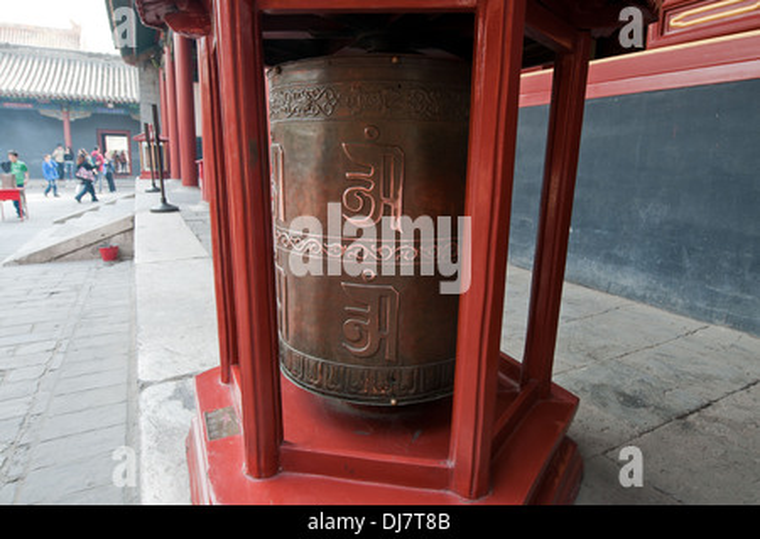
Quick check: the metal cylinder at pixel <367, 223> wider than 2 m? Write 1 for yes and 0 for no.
0

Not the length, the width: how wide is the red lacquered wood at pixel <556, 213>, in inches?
4.0 in.

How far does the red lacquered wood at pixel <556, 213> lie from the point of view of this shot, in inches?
83.5 in.

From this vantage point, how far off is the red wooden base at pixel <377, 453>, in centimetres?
184.7 cm.

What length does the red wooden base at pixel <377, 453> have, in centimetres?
132.9 cm.

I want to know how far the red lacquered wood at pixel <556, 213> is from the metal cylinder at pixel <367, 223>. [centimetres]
72.3 cm.

